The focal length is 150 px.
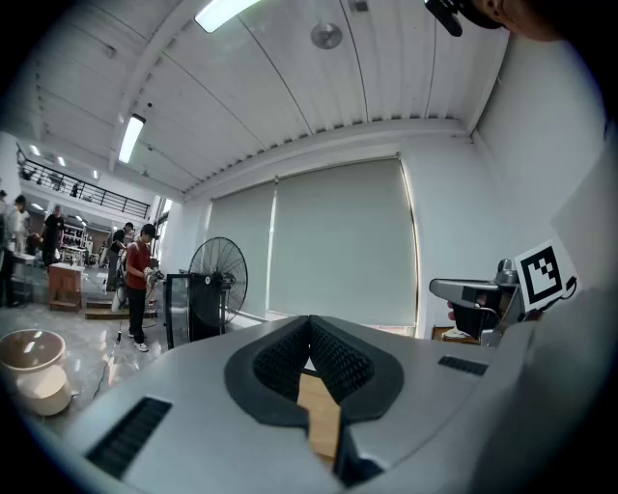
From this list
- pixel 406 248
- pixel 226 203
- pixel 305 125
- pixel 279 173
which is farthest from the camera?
pixel 226 203

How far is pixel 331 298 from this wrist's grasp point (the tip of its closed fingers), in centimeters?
176.5

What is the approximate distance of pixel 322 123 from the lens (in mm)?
1740

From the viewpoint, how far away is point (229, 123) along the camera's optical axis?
1644mm

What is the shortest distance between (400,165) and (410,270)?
1425 millimetres

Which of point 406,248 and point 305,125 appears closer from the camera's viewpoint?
point 406,248

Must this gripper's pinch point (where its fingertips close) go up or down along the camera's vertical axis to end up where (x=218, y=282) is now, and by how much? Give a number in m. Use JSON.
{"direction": "down", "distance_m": 0.319}

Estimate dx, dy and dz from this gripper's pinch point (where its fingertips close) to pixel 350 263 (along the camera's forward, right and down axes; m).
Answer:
(1.626, 0.503, 0.193)

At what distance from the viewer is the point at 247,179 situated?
2583 millimetres

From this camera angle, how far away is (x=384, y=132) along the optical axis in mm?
1550

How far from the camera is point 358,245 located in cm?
174.1

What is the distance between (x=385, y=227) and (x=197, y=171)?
3.792 m

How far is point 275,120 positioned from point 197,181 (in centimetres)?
265.9

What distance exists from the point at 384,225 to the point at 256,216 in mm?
2046

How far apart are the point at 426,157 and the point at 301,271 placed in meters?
2.234

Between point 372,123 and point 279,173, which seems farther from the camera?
point 279,173

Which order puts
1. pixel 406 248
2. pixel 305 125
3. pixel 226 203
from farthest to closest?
pixel 226 203 > pixel 305 125 > pixel 406 248

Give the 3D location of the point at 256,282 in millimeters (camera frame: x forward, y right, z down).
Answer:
(2214, -819, 613)

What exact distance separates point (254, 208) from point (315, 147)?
1477 mm

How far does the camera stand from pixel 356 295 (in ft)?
5.356

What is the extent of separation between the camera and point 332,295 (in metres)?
1.737

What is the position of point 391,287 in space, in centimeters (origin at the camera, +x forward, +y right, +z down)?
(150.3, 95.1, 49.6)

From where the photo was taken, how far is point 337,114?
1583mm

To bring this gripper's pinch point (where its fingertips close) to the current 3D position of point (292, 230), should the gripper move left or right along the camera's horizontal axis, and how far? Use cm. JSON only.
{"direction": "left", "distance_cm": 24.3}

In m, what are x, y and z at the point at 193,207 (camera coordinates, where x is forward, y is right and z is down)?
(3.270, -3.043, -0.954)

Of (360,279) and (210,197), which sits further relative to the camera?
(210,197)

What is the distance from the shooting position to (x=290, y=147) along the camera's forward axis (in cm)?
207.8
